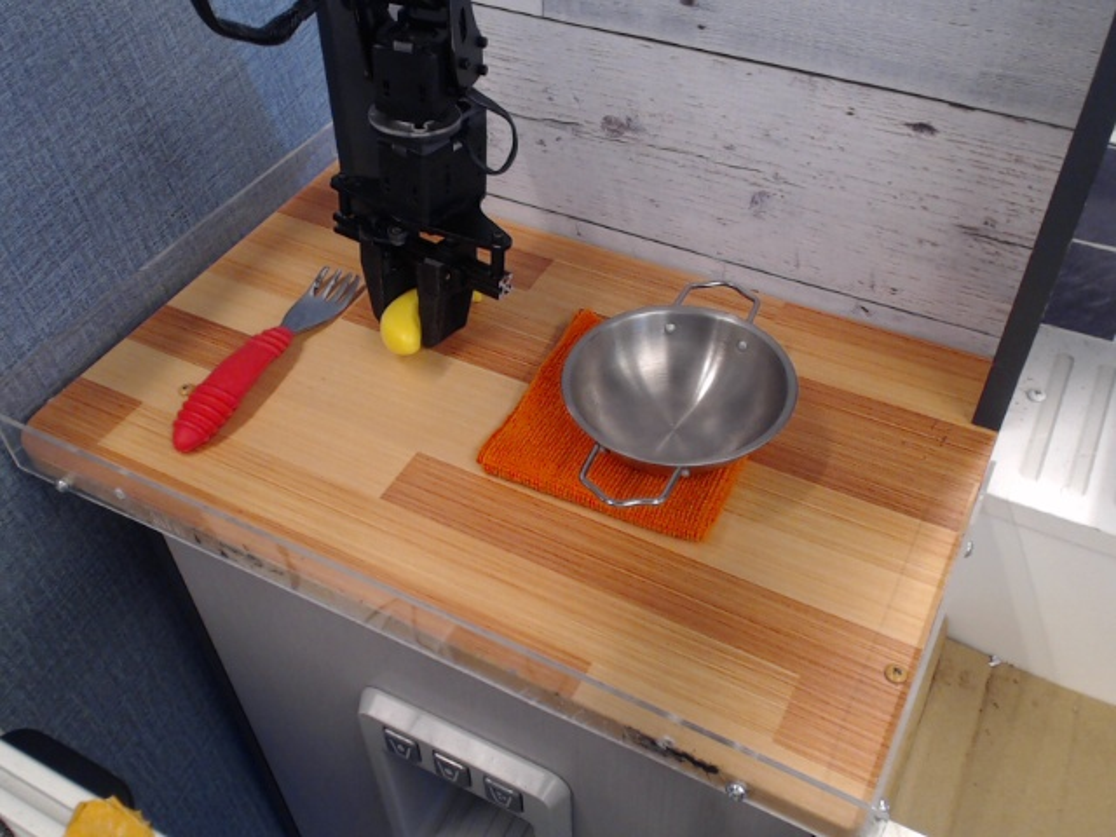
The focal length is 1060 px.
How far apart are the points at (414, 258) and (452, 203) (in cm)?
3.4
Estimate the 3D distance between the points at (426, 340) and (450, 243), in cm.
5.3
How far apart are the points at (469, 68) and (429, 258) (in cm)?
8.8
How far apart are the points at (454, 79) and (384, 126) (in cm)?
3.6
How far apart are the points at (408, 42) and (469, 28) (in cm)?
2.6
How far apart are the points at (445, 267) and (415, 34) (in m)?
0.10
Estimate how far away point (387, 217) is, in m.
0.49
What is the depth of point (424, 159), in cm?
46.1
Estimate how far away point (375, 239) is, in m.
0.50
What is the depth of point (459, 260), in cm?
49.1
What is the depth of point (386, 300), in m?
0.53
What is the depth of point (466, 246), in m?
0.49
